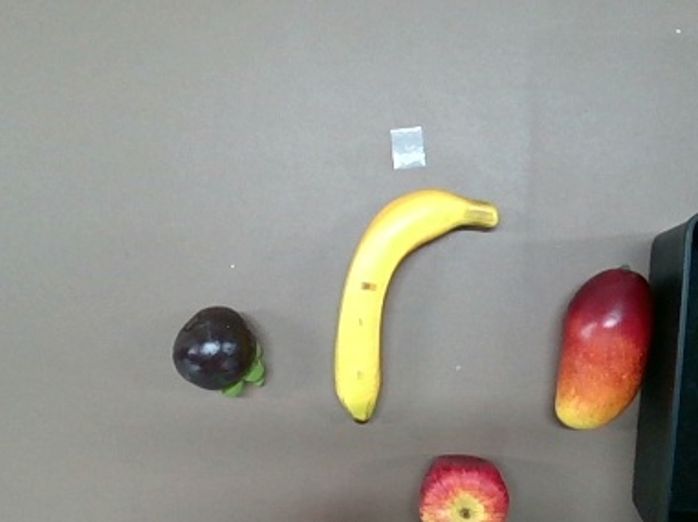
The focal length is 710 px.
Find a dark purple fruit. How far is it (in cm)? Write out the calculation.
Position in the image: (215, 348)
Opposite edges: (183, 325), (249, 375)
Size in the image = sqrt((249 - 183)^2 + (375 - 325)^2) = 83 px
True size ≈ 5.9 cm
Distance from the camera = focal length * true size / size in the image = 710 * 5.9 / 83 = 50.5 cm
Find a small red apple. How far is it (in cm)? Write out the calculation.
Position in the image: (464, 500)
Opposite edges: (418, 502), (508, 502)
Size in the image = 508 - 418 = 90 px
True size ≈ 6.6 cm
Distance from the camera = focal length * true size / size in the image = 710 * 6.6 / 90 = 52.1 cm
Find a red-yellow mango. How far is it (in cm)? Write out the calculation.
Position in the image: (603, 348)
Opposite edges: (595, 427), (614, 269)
Size in the image = sqrt((614 - 595)^2 + (427 - 269)^2) = 159 px
True size ≈ 11.5 cm
Distance from the camera = focal length * true size / size in the image = 710 * 11.5 / 159 = 51.4 cm
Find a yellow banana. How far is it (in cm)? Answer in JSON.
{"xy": [374, 297], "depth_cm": 51.8}
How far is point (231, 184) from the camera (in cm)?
54.6
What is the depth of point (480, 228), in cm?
54.3
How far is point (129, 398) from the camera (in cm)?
57.5
